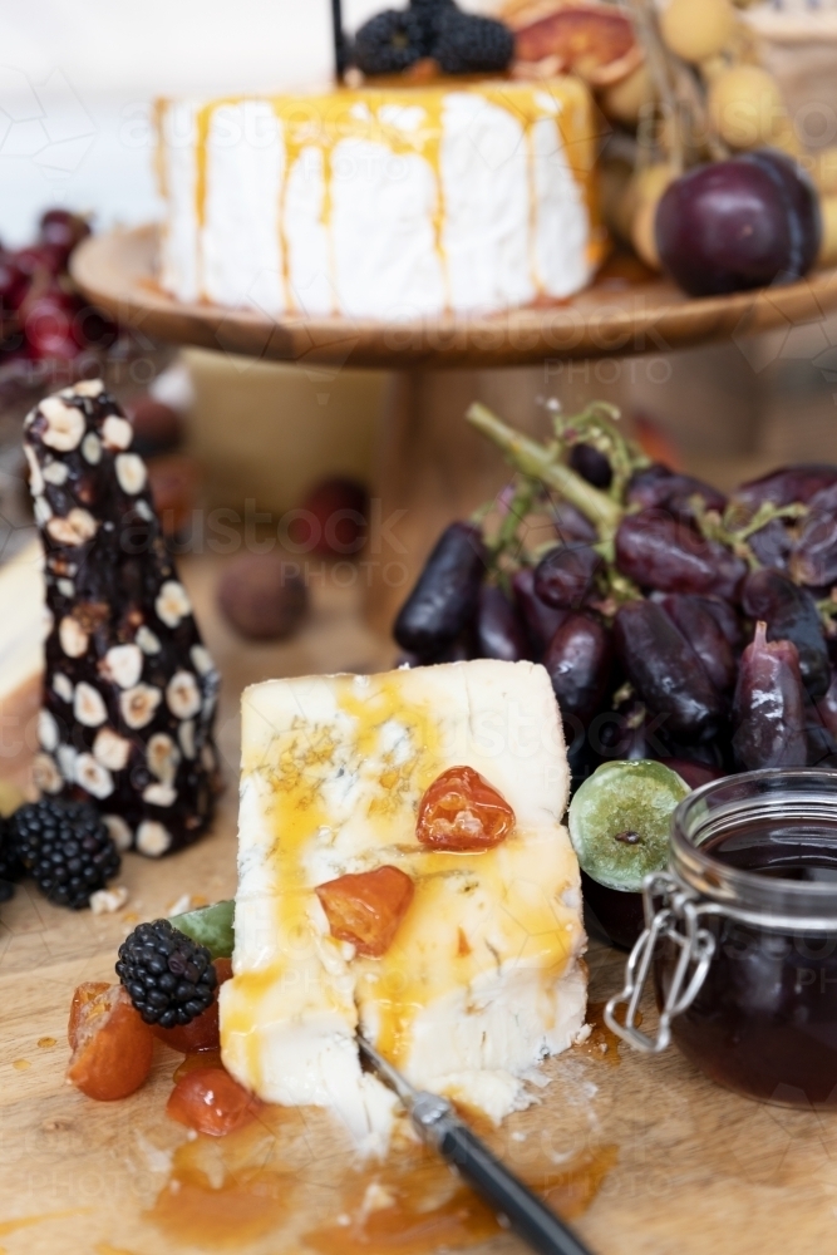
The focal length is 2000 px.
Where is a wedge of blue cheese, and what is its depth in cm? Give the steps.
Location: (458, 916)
Edges: (379, 1150), (413, 672)
Size in the image = √((413 - 379)² + (1150 - 672)²) = 479 px
Real size ≈ 10.9 cm
Depth = focal length · real size / size in the image = 2000 · 10.9 / 479 = 45.5 cm
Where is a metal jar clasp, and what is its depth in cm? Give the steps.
Location: (687, 971)
Edges: (640, 1049), (682, 885)
Size in the image = √((682 - 640)² + (1049 - 885)²) = 169 px
Real size ≈ 3.6 cm
Depth = focal length · real size / size in the image = 2000 · 3.6 / 169 = 42.6 cm
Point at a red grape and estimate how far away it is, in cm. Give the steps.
Location: (769, 705)
Edges: (763, 623), (769, 766)
Size in the image = √((769 - 763)² + (766 - 623)²) = 143 px
Real size ≈ 3.4 cm
Depth = focal length · real size / size in the image = 2000 · 3.4 / 143 = 47.6 cm
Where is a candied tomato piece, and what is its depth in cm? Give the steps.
Location: (109, 1046)
Edges: (109, 985), (109, 1101)
Size in the image = 1101 - 985 = 116 px
Real size ≈ 2.6 cm
Depth = focal length · real size / size in the image = 2000 · 2.6 / 116 = 44.8 cm
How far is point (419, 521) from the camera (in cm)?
71.0
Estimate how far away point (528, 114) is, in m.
0.60
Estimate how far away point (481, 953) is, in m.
0.44
